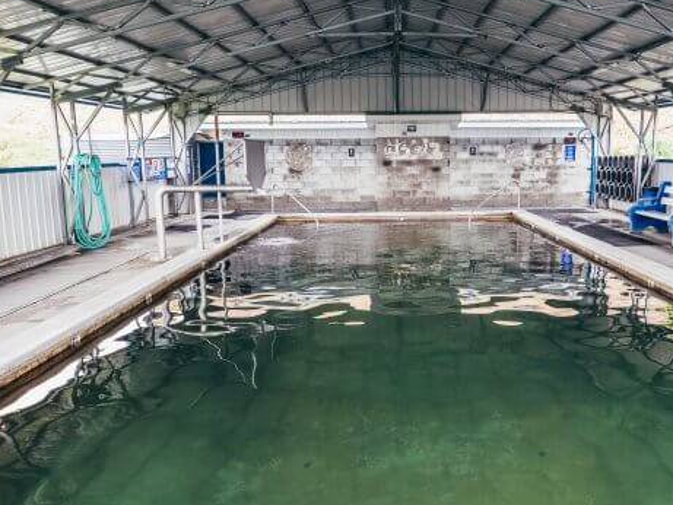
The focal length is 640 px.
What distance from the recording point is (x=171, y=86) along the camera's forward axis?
59.5 ft

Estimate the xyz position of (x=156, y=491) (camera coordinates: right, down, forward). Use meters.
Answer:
(-1.10, 1.52, 4.33)

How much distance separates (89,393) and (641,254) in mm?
9045

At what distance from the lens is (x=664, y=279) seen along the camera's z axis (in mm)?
8629

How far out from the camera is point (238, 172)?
23325mm

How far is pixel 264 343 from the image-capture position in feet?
23.8

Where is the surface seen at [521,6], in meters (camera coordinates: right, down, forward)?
(3.90, -5.12, 12.75)

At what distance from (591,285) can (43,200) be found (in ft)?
34.5

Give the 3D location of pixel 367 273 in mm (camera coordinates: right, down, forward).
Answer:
(589, 350, 10828)

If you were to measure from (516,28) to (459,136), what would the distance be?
7.87 m

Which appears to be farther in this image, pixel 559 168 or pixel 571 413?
pixel 559 168

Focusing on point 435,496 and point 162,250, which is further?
point 162,250

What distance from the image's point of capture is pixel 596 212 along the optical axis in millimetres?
18129

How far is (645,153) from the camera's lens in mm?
17332

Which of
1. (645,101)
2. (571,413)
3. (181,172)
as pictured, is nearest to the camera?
(571,413)

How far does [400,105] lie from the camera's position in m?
22.1

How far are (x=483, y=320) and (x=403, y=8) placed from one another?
9.74 meters

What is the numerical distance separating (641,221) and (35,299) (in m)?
11.7

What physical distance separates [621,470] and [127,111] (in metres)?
16.3

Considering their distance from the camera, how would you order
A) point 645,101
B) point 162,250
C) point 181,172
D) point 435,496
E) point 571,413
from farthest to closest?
point 181,172 > point 645,101 > point 162,250 > point 571,413 > point 435,496

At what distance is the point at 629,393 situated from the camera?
5248mm

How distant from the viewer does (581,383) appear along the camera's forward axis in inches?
218

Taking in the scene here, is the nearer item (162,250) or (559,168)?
(162,250)
